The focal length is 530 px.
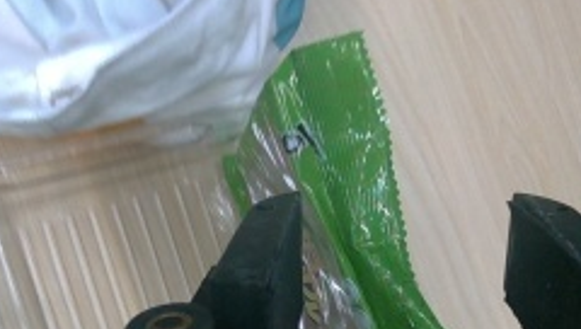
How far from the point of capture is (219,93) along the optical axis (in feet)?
0.731

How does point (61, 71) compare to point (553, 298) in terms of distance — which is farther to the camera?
point (61, 71)

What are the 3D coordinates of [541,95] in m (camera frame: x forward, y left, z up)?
(0.346, -0.172, 0.048)

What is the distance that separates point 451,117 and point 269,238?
26.8 cm

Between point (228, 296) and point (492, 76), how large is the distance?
0.314m

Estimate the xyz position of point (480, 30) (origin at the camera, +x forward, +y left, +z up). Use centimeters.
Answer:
(34.5, -12.7, 9.0)

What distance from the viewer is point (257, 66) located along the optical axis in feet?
0.759

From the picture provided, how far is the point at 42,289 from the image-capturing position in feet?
0.846

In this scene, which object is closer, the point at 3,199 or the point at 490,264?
the point at 3,199

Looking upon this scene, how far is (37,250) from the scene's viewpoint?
26.1cm

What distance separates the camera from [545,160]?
0.336 metres

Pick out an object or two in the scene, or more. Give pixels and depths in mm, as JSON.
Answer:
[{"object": "green snack packet", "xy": [354, 238], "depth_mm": 147}]

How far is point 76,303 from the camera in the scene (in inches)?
10.21

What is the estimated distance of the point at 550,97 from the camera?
34.7cm

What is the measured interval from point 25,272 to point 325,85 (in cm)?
18.4

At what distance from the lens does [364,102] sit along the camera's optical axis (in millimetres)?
152

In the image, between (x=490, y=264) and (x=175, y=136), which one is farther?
(x=490, y=264)

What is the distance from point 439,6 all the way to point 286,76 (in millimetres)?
223
